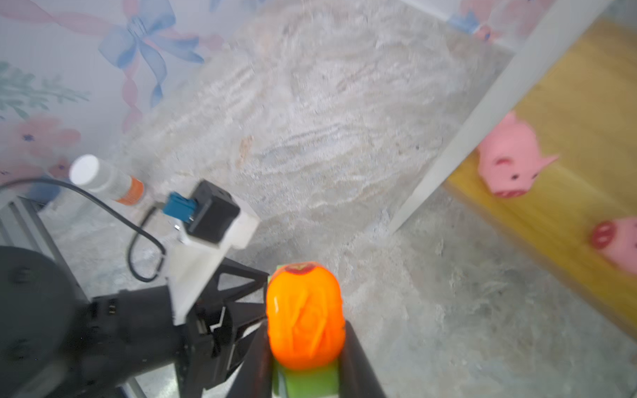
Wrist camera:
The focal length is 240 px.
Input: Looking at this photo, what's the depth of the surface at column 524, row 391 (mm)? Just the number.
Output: 270
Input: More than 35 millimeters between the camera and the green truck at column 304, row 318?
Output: yes
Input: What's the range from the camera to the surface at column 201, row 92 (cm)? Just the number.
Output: 42.6
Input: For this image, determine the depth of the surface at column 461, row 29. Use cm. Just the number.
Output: 43.4
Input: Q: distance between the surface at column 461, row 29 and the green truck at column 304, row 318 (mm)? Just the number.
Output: 541
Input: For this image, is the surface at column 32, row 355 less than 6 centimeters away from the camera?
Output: no
